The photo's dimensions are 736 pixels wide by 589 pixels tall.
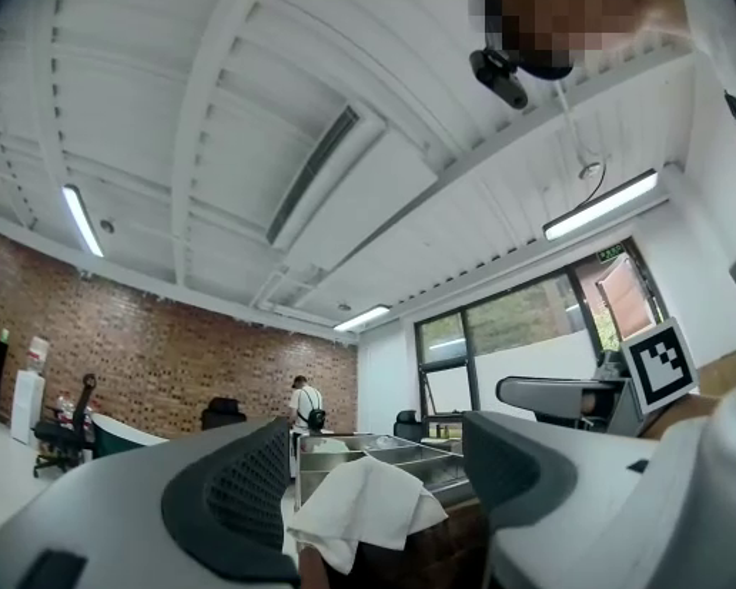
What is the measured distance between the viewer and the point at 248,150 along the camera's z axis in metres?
1.434

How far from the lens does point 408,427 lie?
2.329 m

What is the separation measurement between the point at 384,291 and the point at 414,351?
1.191 meters

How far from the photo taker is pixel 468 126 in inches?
51.07

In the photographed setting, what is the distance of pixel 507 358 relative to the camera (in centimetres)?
258.8

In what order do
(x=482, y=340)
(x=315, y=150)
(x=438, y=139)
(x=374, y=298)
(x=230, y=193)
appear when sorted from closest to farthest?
(x=315, y=150) < (x=438, y=139) < (x=230, y=193) < (x=482, y=340) < (x=374, y=298)

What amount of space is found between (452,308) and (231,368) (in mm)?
3727

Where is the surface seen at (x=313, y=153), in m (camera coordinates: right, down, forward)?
(-0.361, -0.921, 1.263)

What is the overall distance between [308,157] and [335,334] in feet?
11.676

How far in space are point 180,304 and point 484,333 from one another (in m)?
4.700

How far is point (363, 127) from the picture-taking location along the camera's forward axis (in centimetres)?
106.9

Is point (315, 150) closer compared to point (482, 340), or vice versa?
point (315, 150)

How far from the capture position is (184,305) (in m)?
2.800

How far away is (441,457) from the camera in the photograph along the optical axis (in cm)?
52.6

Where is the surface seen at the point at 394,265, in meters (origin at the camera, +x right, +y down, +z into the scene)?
(0.359, -0.395, 2.928)

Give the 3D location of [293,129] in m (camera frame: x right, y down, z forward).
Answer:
(-0.542, -1.191, 1.315)

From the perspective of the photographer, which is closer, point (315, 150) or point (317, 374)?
point (315, 150)

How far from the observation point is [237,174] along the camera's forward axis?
5.283 ft

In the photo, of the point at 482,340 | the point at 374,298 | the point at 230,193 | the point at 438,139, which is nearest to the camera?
the point at 438,139

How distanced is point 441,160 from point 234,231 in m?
2.220

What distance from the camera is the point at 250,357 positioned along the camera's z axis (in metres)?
3.218

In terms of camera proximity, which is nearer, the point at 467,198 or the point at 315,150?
the point at 315,150

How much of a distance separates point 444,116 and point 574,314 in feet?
8.975
